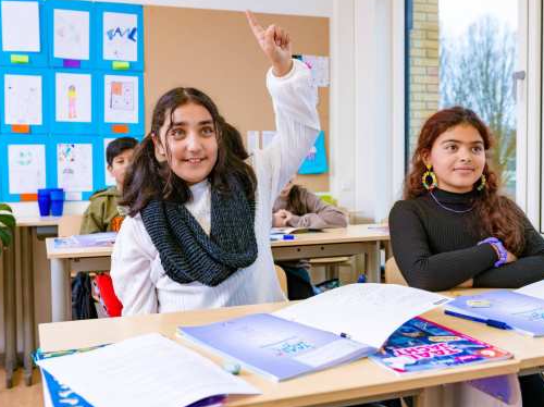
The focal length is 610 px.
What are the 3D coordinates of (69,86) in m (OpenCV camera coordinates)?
(-1.26, -0.72, 3.75)

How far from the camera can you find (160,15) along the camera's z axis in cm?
392

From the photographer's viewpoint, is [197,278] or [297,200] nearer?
[197,278]

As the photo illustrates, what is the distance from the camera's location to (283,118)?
1.65 meters

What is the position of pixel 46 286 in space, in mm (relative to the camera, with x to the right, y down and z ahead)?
(-1401, 517, 3755)

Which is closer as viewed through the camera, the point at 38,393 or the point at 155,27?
the point at 38,393

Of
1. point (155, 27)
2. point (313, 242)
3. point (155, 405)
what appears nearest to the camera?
point (155, 405)

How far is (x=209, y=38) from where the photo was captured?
403 centimetres

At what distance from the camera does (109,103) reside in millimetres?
3833

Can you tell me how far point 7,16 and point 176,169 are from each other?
2677 millimetres

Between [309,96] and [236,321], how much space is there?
2.28ft

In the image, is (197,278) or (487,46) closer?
(197,278)

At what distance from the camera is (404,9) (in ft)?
13.4

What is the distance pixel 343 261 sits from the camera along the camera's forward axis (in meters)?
3.79

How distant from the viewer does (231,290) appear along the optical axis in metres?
1.52

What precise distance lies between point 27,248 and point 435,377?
316 cm

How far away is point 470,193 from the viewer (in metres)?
1.84

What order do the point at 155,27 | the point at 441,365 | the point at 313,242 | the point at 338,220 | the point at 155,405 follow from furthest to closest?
the point at 155,27, the point at 338,220, the point at 313,242, the point at 441,365, the point at 155,405

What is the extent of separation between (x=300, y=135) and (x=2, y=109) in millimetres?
2604

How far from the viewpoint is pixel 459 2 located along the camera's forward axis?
3598 mm

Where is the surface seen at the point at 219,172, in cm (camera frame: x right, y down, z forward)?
(-14, -8, 158)

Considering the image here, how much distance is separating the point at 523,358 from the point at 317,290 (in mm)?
2167

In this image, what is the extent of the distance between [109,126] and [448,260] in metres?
2.78
